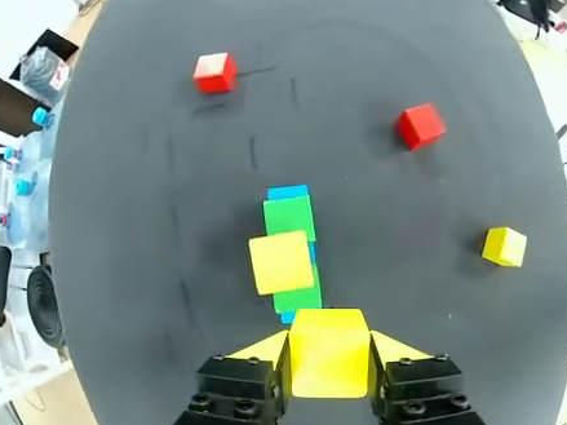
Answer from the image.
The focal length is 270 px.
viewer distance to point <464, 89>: 23.3 cm
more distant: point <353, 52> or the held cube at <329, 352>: Point <353, 52>
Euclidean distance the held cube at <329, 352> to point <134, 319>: 23.4 cm
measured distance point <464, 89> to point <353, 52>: 13.2 cm
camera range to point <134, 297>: 24.1 cm
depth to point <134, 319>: 23.8 cm
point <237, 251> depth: 23.5 cm
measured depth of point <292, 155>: 24.1 cm
